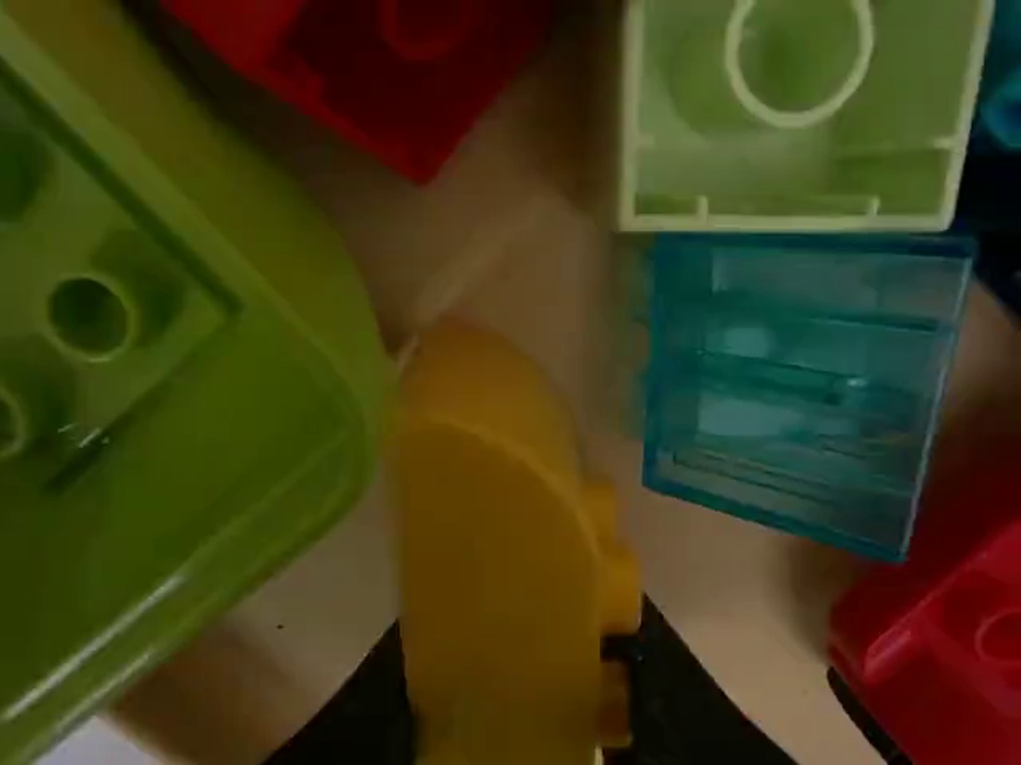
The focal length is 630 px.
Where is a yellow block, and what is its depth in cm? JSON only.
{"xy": [493, 588], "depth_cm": 6.1}
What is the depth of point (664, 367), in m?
0.07
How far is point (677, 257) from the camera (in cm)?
6.6
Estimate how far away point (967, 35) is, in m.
0.05
